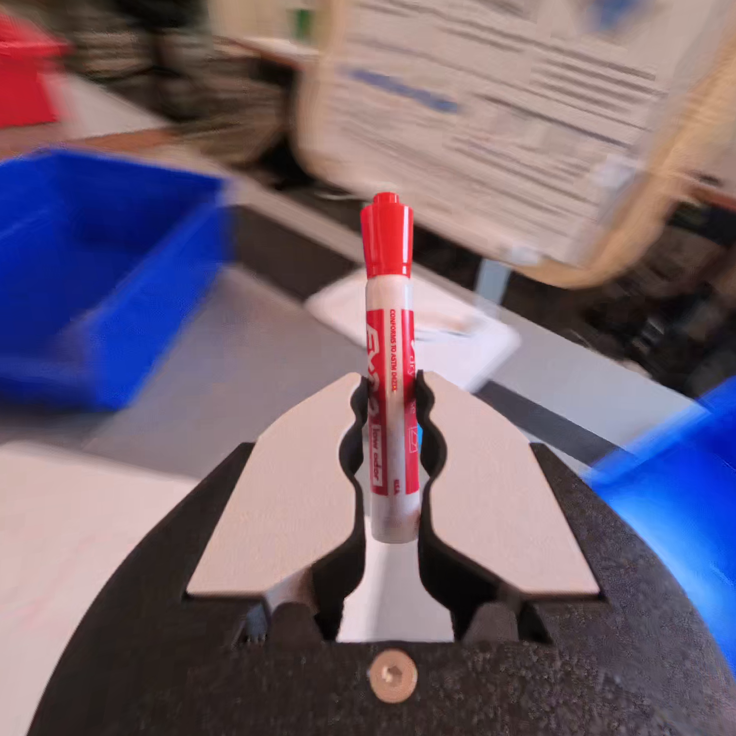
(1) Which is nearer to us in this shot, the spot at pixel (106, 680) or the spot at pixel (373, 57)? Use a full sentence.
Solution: Between the spot at pixel (106, 680) and the spot at pixel (373, 57), the one closer to the camera is the spot at pixel (106, 680).
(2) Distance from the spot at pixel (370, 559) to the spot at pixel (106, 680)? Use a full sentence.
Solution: Taking depth into account, the spot at pixel (106, 680) and the spot at pixel (370, 559) are 257 mm apart.
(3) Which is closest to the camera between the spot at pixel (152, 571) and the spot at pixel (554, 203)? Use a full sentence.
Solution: Of the spot at pixel (152, 571) and the spot at pixel (554, 203), the lower depth value goes to the spot at pixel (152, 571).
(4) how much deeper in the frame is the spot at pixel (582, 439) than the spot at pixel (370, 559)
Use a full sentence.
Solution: Relative to the camera, the spot at pixel (582, 439) is deeper than the spot at pixel (370, 559) by 107 mm.
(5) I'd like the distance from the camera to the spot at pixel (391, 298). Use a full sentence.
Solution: Relative to the camera, the spot at pixel (391, 298) sits at a depth of 133 mm.
